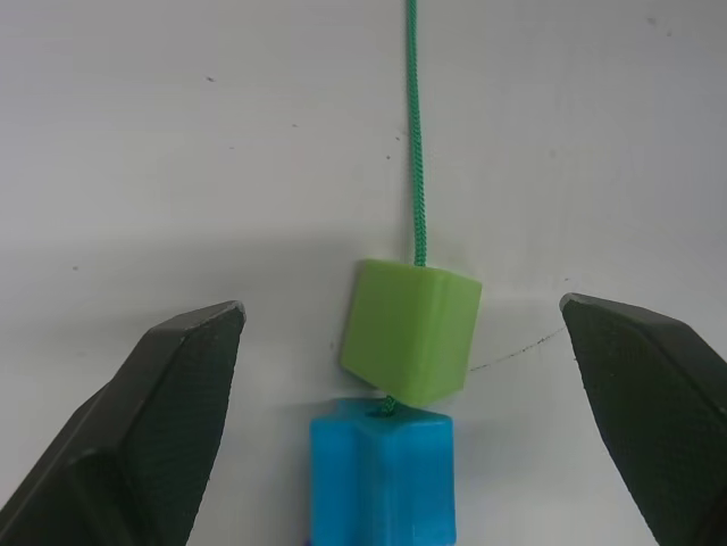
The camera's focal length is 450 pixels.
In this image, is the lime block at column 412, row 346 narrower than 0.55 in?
Nope.

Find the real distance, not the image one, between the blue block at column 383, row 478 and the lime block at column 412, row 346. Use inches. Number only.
1.1

